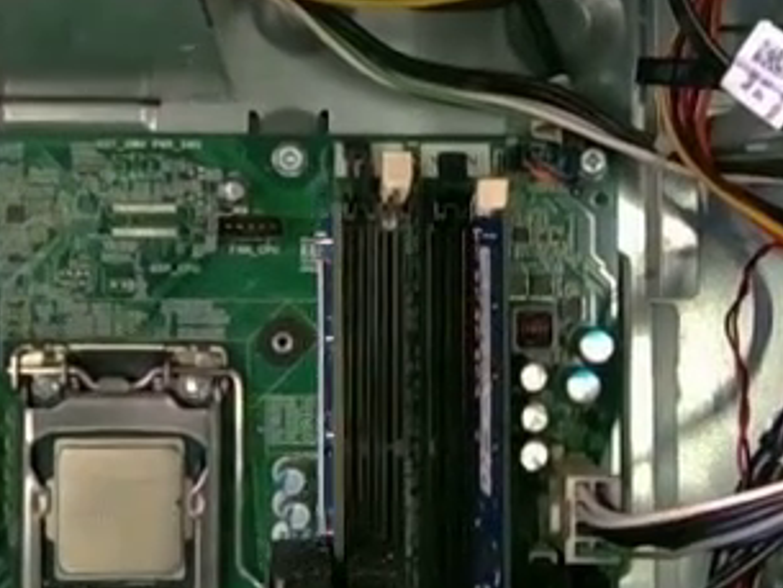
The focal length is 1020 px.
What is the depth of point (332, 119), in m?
0.252
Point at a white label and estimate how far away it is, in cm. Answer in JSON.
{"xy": [774, 75], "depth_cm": 16.5}
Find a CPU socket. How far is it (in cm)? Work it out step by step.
Location: (121, 422)
Opposite edges: (24, 490), (222, 490)
Span in the image = 222 − 24 = 198 px
Actual span ≈ 4.5 cm
Distance = focal length × actual span ÷ span in the image = 1020 × 4.5 ÷ 198 = 23.2 cm
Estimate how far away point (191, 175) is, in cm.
24.3
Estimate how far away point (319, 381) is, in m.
0.237
